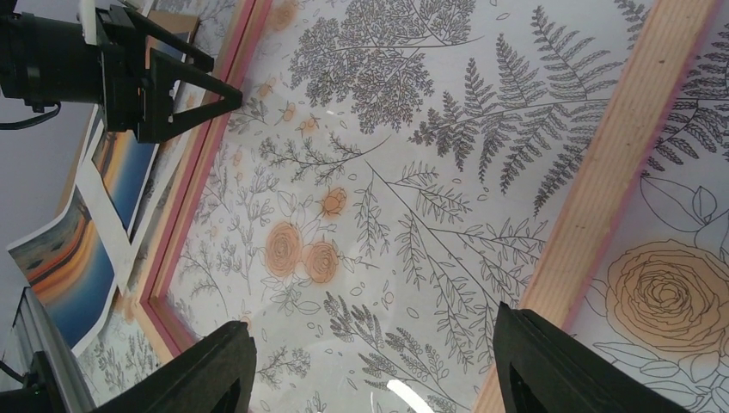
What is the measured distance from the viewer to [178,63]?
0.878 ft

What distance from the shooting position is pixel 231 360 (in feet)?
0.269

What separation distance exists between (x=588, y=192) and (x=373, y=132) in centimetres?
13.0

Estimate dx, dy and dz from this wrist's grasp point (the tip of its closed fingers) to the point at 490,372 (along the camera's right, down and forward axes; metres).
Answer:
(0.053, 0.037, 0.066)

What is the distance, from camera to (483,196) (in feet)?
0.588

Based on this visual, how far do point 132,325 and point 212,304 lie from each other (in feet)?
0.515

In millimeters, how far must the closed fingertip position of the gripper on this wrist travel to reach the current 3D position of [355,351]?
124

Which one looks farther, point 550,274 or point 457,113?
point 457,113

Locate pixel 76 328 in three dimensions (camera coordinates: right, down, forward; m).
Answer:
(-0.349, 0.143, 0.440)

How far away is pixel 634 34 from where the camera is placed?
0.152 metres

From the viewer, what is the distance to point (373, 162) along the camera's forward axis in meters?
0.226

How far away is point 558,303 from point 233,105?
29.2 centimetres

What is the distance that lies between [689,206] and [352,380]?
0.575 feet

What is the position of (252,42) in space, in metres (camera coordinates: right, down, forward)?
(-0.104, -0.152, 0.334)

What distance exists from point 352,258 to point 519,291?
9.8 cm

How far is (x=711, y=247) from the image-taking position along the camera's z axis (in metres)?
0.126

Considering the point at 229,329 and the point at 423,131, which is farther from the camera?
the point at 423,131

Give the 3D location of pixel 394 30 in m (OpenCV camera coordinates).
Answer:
(0.018, -0.114, 0.235)

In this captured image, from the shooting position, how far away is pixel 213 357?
2.90 inches

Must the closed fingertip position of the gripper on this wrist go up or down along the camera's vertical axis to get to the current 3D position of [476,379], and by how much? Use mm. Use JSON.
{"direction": "down", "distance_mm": 42}

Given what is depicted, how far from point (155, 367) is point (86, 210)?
327mm

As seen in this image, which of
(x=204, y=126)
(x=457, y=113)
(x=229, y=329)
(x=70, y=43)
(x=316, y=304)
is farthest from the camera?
(x=204, y=126)

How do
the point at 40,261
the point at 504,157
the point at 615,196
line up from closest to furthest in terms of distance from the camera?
the point at 615,196 < the point at 504,157 < the point at 40,261

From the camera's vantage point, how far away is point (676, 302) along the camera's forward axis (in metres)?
0.129

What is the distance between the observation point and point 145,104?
10.57 inches

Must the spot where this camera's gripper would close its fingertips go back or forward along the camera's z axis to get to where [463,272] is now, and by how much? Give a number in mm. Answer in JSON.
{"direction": "forward", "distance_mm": 83}

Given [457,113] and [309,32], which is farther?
[309,32]
